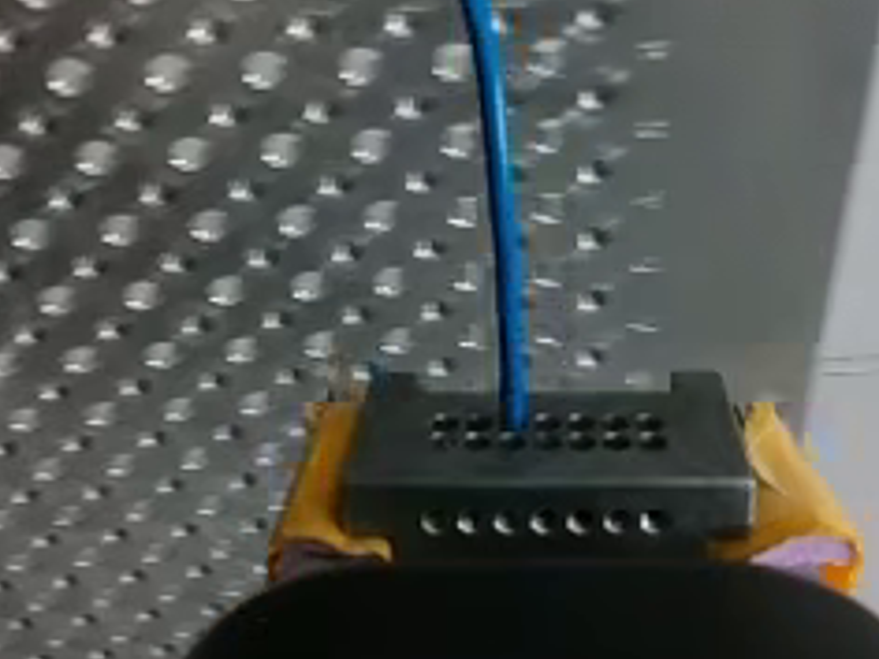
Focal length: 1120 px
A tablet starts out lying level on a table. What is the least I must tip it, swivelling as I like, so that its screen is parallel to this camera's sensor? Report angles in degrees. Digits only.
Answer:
42
